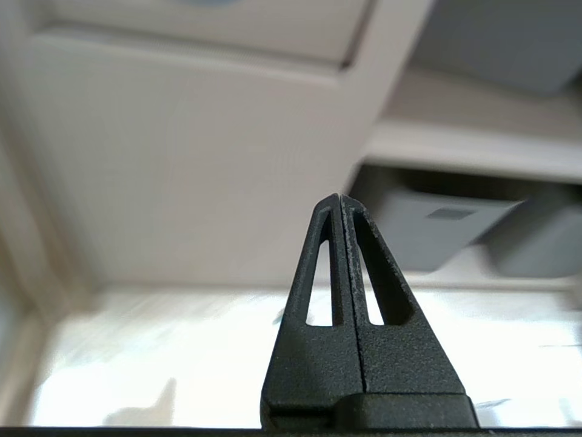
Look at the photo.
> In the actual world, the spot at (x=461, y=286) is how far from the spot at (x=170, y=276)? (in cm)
~67.9 centimeters
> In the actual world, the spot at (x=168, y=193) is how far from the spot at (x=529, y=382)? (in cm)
~86.7 centimeters
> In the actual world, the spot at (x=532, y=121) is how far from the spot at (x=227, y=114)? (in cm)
~52.7 centimeters
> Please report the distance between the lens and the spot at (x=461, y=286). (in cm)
~96.0 centimeters
